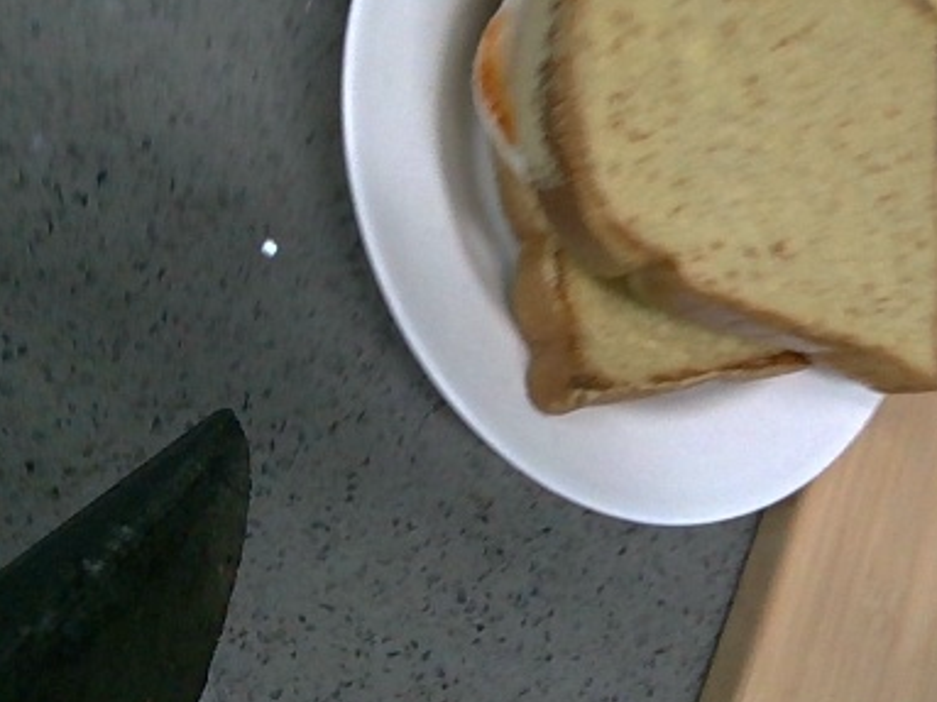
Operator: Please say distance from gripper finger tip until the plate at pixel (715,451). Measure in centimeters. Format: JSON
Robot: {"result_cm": 16.4}
